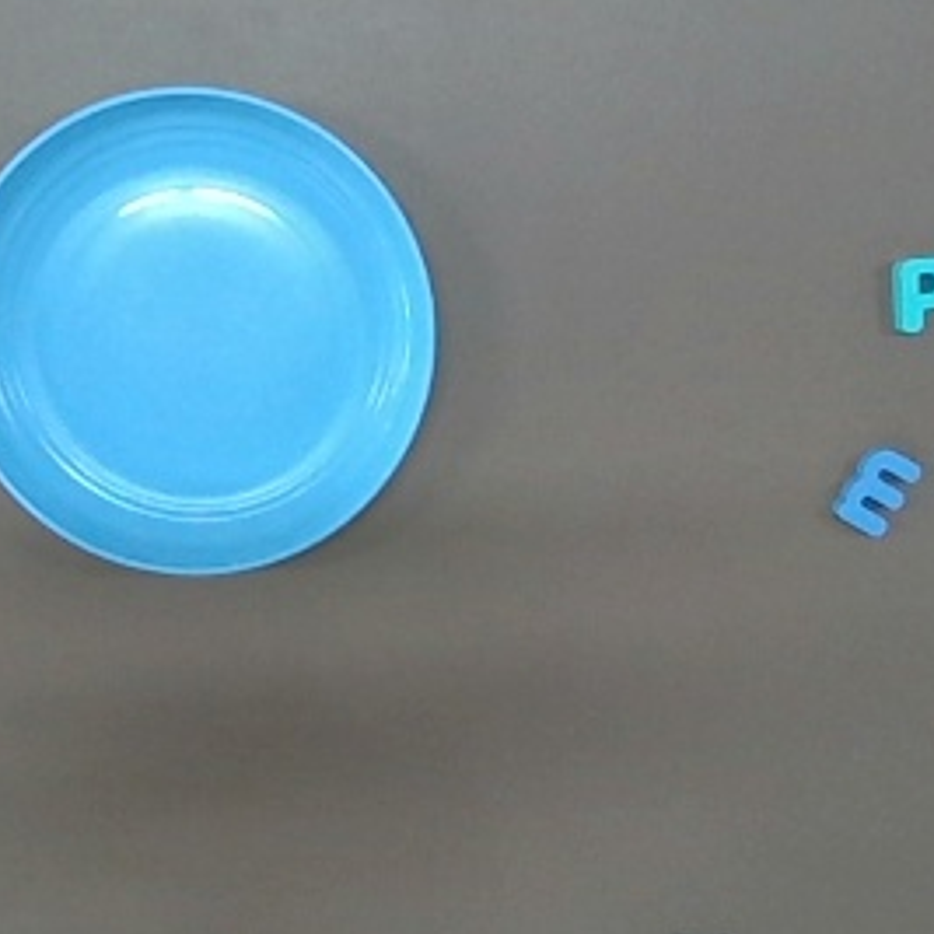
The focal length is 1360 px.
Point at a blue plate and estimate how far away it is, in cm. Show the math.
Location: (190, 302)
Edge pixels: (188, 89), (188, 571)
Size in pixels = 571 - 89 = 482 px
Physical size ≈ 19.7 cm
Depth = focal length · physical size / size in pixels = 1360 · 19.7 / 482 = 55.6 cm
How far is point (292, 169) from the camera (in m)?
0.55
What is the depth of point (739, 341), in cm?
58.1
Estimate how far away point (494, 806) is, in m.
0.62
